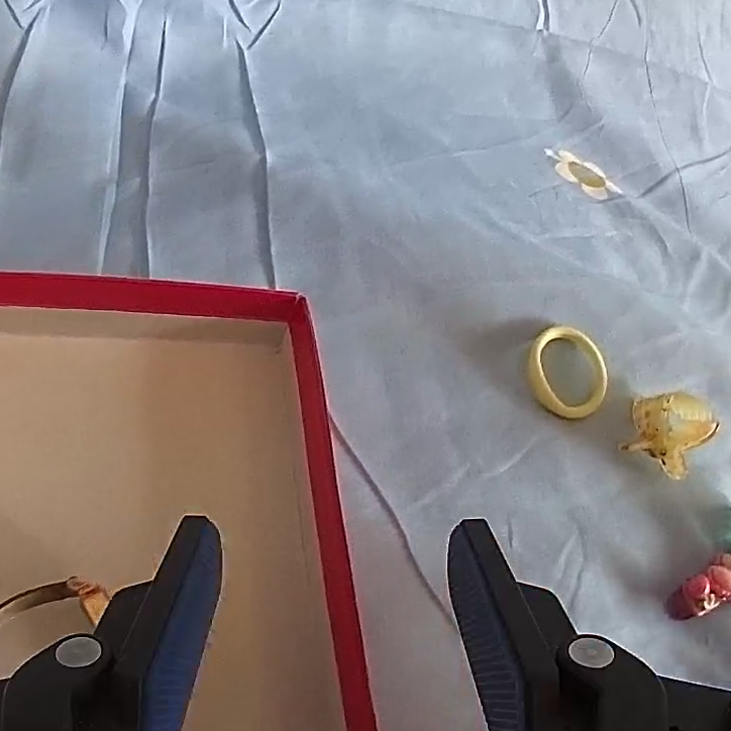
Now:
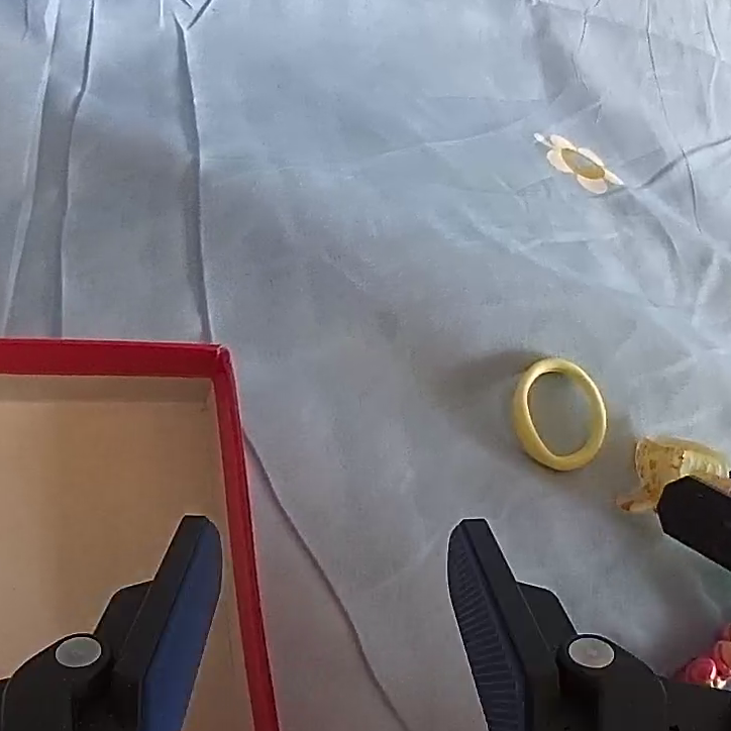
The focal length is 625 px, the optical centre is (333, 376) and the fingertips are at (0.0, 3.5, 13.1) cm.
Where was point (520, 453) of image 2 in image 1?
[535, 403]
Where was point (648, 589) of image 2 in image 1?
[648, 519]
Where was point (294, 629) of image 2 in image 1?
[357, 531]
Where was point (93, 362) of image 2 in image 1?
[182, 304]
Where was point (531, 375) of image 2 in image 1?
[543, 339]
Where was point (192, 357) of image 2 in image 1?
[271, 303]
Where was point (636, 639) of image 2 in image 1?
[638, 562]
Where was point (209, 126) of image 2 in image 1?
[270, 131]
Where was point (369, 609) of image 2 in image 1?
[414, 519]
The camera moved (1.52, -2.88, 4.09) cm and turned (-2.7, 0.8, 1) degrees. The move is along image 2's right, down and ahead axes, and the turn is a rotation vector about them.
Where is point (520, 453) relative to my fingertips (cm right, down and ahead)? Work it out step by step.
Same point in image 1: (535, 403)
Lens distortion: small
With the camera's turn undone = (535, 403) rotated by (2.7, -0.8, -1) degrees = (525, 370)
Parallax in y = 370 - 453 = -83 px
Pixels from centre = 370 - 376 = -6 px
Depth = (focal length × move down - pixels from centre × move ahead) / parallax = (625 × (-2.88) - (-6) × 4.09) / (-83) = (-1800 - (-24.54)) / (-83) = -1775.46 / (-83) = 21.4 cm
Right of the camera ≈ 6.6 cm
Down from the camera ≈ 2.7 cm
From the fingertips = (right, down, depth) - fingertips = (6.6, 2.7, 21.4) - (0.0, 3.5, 13.1) = (6.6, -0.8, 8.3) cm
Between the fingers? no
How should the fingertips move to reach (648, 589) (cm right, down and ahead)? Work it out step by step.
Same point in image 1: (648, 519)
Lens distortion: too large to triangulate
Depth ≈ 18.8 cm
Right of the camera ≈ 11.0 cm
Down from the camera ≈ 7.4 cm
From the fingertips = (right, down, depth) - fingertips = (11.0, 7.4, 18.8) - (0.0, 3.5, 13.1) = (11.0, 3.9, 5.7) cm
Between the fingers? no
